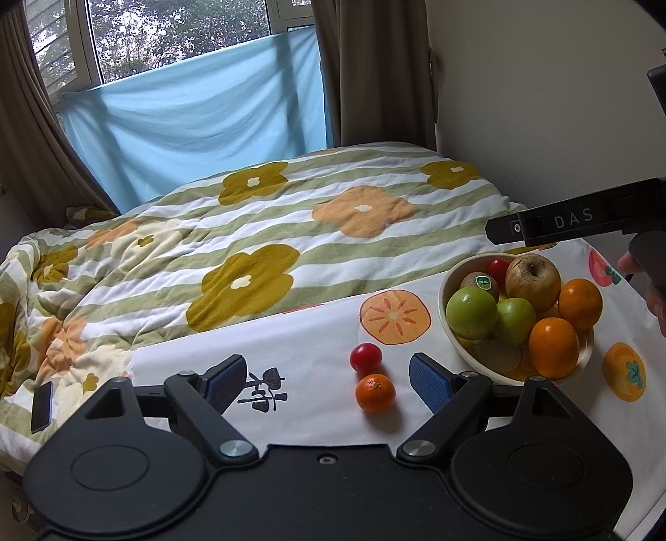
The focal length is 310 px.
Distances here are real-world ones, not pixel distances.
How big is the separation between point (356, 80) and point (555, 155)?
2.911ft

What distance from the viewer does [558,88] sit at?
1.944 feet

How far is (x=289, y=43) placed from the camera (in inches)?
43.52

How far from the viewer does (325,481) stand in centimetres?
5.3

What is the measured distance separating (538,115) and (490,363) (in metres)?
0.945

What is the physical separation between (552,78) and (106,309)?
149.9cm

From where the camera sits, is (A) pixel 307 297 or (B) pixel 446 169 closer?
(A) pixel 307 297

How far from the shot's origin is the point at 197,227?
3.084 ft

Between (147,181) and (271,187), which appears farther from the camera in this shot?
(147,181)

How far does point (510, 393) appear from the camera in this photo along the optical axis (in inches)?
3.49

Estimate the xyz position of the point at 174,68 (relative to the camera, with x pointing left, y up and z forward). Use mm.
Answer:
(700, 1003, 1021)

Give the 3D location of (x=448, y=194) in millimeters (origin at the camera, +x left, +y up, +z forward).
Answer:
(-378, 297, 894)

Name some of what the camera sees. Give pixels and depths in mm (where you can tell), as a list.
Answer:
- smooth printed cloth (308, 333): 355 mm
- glossy red cherry tomato (365, 357): 298 mm
- dark phone (42, 406)
- small dimpled mandarin (375, 393): 263 mm

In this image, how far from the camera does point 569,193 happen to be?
736 mm

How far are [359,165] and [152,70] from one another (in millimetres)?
1069

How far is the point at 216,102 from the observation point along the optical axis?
120.3 centimetres

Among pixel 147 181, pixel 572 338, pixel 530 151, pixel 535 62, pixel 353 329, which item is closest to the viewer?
pixel 572 338

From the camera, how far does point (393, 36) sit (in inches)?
40.89
